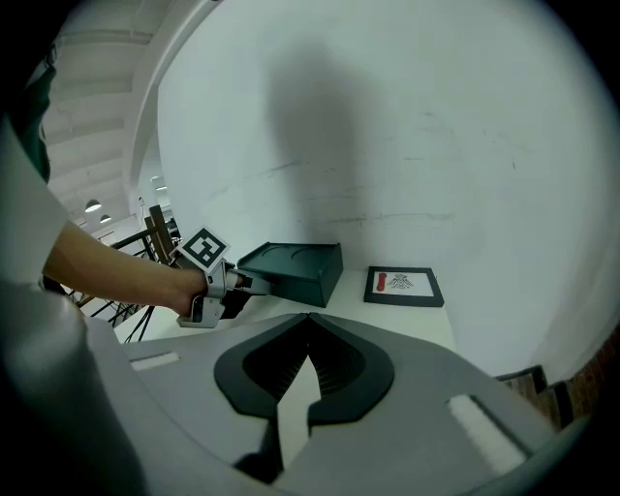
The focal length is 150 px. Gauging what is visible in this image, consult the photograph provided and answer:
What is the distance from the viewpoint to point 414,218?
268 mm

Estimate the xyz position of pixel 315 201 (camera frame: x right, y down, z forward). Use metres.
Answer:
(0.011, -0.105, 0.348)

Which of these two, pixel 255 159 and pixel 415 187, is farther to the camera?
pixel 255 159

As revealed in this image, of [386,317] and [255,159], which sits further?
[255,159]

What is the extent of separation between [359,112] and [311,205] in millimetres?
234

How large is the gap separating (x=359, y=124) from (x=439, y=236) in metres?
0.288

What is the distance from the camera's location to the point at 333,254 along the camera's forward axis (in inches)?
12.61

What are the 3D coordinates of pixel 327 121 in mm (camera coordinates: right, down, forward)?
(36, -265, 257)

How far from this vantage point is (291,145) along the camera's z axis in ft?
1.022

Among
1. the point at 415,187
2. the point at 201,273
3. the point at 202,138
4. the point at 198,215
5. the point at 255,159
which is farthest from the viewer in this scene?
the point at 198,215

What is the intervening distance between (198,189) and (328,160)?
0.597 m

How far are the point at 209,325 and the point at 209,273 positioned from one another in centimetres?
8.4

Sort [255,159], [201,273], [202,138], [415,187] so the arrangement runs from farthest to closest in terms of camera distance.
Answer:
[202,138] → [255,159] → [415,187] → [201,273]

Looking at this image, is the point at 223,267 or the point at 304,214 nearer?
the point at 223,267

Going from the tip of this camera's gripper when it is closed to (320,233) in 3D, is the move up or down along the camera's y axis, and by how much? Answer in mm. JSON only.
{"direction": "up", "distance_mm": 82}

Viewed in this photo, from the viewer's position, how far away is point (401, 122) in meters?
0.204

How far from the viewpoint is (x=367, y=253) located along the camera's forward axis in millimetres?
343

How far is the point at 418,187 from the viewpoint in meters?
0.241

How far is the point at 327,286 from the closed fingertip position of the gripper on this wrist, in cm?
19.2

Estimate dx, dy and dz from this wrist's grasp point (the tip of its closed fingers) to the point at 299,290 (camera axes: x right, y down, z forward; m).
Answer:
(-0.016, 0.040, 0.185)

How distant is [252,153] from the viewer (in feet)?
1.184

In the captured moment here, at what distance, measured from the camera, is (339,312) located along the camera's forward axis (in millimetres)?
265

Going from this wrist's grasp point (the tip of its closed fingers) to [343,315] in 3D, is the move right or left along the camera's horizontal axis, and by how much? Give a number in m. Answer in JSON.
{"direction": "right", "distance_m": 0.068}

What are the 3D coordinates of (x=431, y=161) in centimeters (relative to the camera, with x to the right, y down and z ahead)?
(23.1, -16.1, 21.0)

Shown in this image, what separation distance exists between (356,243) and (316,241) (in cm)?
10.6

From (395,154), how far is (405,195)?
8.3cm

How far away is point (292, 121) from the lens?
28.4 centimetres
